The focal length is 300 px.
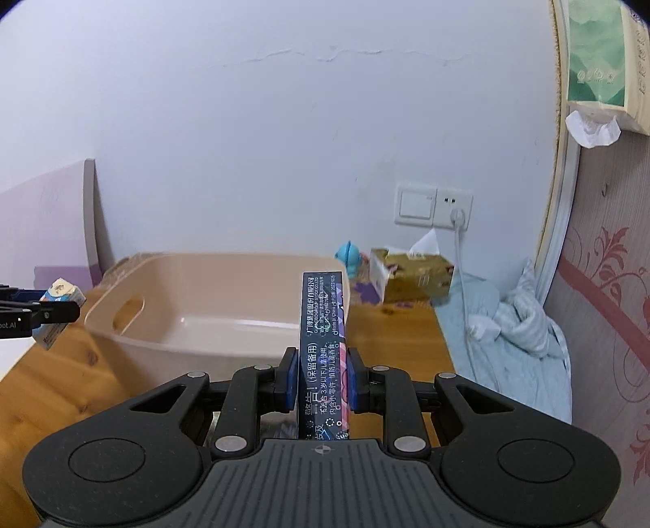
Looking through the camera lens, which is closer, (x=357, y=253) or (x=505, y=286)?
(x=357, y=253)

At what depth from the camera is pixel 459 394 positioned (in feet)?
0.253

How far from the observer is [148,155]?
1.975 ft

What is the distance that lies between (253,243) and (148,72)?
51.8 centimetres

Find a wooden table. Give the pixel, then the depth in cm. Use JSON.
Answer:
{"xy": [73, 365], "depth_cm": 35.0}

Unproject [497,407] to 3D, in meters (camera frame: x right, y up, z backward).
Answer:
(0.048, -0.034, -0.070)

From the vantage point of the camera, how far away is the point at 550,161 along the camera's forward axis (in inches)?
20.60

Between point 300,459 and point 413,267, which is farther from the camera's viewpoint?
point 413,267

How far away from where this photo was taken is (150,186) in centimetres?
64.2

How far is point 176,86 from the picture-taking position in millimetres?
518

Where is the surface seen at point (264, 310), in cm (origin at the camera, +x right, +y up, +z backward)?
(-9.2, -3.8, -46.0)

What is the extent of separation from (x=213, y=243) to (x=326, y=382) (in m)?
0.663

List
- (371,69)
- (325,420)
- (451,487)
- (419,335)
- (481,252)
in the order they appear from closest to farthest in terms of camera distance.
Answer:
(451,487) < (325,420) < (419,335) < (371,69) < (481,252)

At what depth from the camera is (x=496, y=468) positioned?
0.146 feet

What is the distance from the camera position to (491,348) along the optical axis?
0.492 metres

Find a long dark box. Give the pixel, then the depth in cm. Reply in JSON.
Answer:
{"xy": [323, 345], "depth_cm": 13.3}

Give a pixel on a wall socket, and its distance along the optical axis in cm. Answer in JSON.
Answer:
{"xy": [434, 206], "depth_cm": 61.4}

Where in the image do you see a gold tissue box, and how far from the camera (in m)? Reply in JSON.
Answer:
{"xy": [414, 275], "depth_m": 0.499}

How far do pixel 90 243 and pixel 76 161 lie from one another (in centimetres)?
26.1

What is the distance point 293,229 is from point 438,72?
0.478m

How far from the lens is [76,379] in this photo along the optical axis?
1.072 ft
